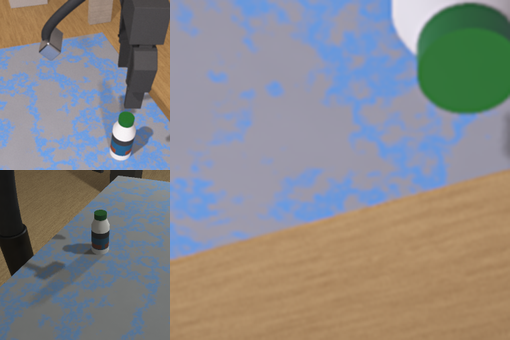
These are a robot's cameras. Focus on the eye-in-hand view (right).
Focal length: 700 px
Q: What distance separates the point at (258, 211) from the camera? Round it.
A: 41 centimeters
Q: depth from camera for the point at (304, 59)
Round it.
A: 33 centimeters
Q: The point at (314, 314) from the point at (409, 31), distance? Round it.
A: 163 centimeters
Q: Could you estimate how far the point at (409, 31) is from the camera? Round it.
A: 21 centimeters
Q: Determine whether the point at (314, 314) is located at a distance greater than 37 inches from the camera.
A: yes
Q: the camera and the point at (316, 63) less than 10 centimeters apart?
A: no
